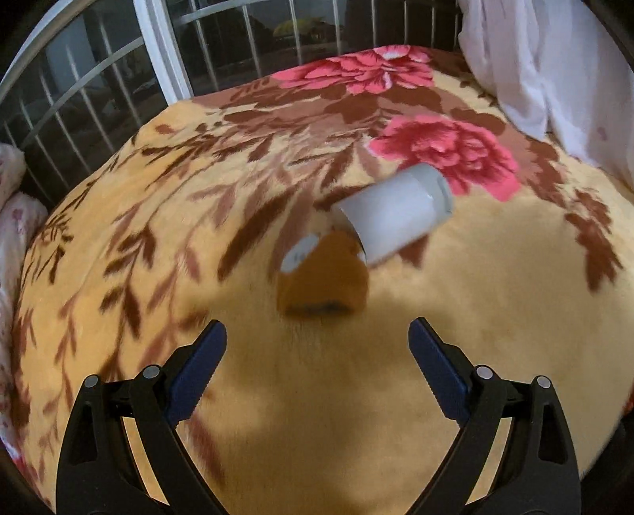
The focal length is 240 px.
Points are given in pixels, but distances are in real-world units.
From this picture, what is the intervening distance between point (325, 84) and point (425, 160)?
25.9cm

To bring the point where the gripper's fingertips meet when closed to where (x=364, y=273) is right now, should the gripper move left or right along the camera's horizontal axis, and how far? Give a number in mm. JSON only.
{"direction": "right", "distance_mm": 25}

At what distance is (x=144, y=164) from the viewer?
0.275 m

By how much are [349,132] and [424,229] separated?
16.6 centimetres

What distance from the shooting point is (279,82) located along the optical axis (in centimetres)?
37.5

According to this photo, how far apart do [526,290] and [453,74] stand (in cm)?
51.6

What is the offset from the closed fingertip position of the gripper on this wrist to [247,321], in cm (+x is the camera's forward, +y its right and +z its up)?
(2.1, -4.6, -0.6)

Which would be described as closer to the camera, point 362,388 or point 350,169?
point 362,388

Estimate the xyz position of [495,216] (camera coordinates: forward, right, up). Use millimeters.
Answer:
(179, 163, 38)

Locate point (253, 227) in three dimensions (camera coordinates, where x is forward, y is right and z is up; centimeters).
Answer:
(18.9, -5.2, 2.5)

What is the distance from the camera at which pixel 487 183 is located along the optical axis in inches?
7.91

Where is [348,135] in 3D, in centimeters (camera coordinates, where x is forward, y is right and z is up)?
(25.0, 3.4, 13.9)

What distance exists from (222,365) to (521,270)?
225 mm

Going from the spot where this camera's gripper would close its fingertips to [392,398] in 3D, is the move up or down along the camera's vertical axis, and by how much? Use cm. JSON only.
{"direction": "down", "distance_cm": 4.0}

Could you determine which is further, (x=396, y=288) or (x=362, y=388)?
(x=396, y=288)

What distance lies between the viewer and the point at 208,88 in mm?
440

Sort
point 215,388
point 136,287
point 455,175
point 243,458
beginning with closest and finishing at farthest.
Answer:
point 243,458, point 215,388, point 136,287, point 455,175

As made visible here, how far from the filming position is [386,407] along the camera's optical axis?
10.7 centimetres

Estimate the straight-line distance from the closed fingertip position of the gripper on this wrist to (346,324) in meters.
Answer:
0.023

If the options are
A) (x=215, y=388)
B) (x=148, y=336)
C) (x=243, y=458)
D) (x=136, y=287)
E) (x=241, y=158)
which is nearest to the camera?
(x=243, y=458)

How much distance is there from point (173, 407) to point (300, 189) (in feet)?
0.611

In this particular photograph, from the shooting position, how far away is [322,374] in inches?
4.97

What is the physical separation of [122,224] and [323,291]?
24.9 cm

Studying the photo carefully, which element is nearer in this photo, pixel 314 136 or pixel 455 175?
pixel 455 175

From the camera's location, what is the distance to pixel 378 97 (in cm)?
31.0

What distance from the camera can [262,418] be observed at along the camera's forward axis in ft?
0.364

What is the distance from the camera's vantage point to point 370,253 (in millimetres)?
144
